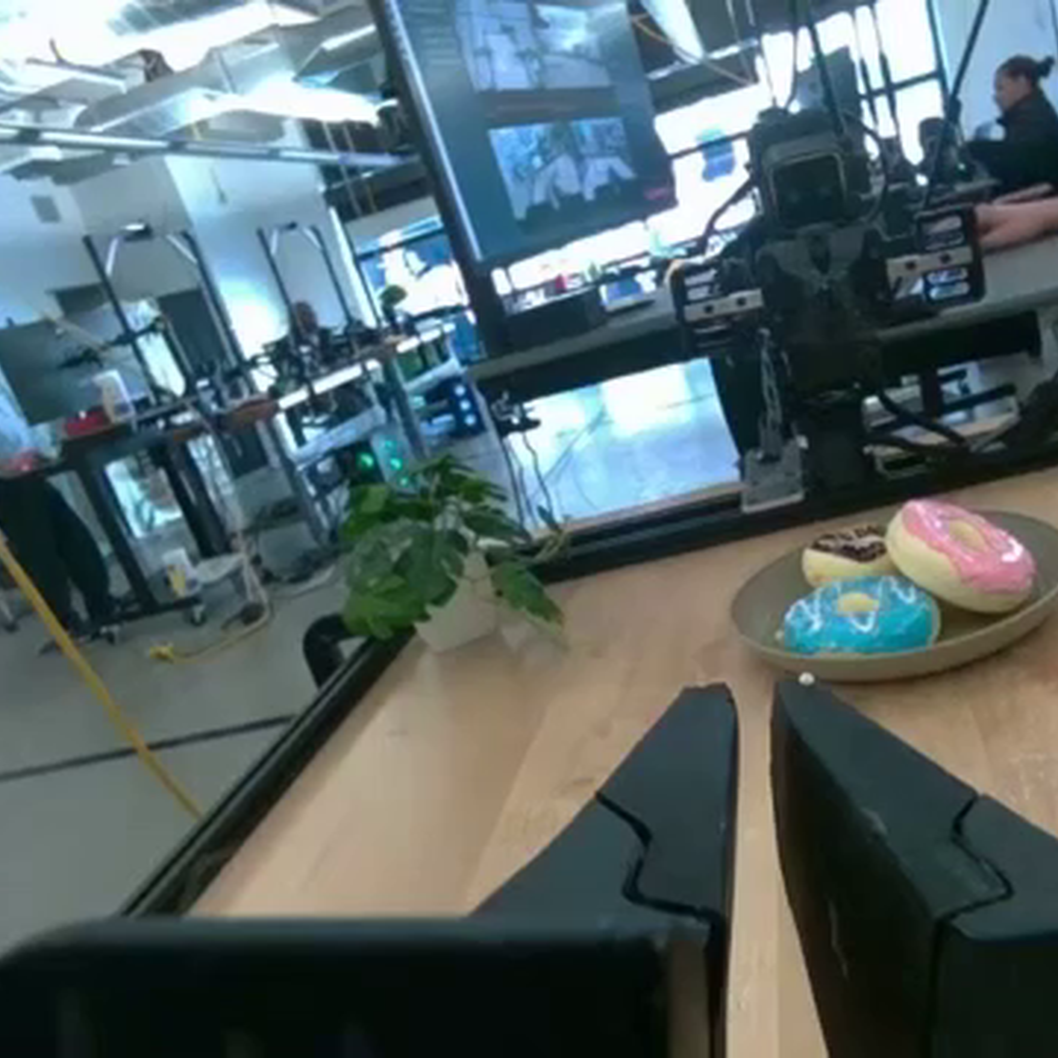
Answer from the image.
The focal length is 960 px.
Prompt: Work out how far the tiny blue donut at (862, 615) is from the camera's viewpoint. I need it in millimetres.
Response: 494 millimetres.

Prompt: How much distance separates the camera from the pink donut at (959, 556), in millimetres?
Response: 504 millimetres.

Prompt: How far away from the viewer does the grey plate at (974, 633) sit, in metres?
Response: 0.463 metres.

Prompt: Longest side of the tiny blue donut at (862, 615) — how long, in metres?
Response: 0.081 metres.

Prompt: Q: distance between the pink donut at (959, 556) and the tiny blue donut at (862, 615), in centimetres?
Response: 6.2 centimetres.

